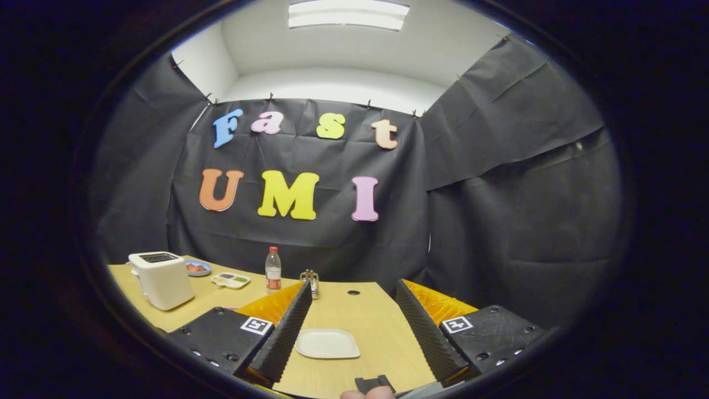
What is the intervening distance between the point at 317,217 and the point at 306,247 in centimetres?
21.8

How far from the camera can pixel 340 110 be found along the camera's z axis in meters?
1.18

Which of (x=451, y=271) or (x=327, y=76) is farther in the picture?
(x=327, y=76)

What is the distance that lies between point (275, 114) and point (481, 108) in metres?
1.32

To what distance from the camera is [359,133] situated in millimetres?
1179

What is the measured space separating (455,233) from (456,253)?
0.12 metres

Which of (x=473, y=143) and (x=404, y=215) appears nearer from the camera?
(x=473, y=143)

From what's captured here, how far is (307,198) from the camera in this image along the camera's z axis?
1041 mm

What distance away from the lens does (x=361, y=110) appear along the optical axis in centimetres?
122.6

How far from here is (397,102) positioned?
1308 mm

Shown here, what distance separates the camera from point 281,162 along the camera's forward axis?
3.381ft

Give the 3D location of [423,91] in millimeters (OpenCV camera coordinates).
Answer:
(675, -1349, 1435)

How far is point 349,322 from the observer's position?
423 mm

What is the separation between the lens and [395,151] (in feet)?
3.88

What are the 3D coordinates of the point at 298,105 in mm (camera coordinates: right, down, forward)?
(-461, -841, 1103)

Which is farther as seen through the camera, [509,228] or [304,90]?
[304,90]

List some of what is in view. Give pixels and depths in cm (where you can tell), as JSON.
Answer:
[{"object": "white tray", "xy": [326, 343]}, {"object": "rack", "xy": [316, 291], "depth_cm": 61.6}, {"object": "bottle", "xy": [273, 270], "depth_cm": 57.2}, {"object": "toaster", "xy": [160, 279]}, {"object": "table", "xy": [377, 332], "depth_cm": 36.1}, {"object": "compartment tray", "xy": [231, 280], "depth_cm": 55.6}]

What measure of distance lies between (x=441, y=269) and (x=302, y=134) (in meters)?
1.31
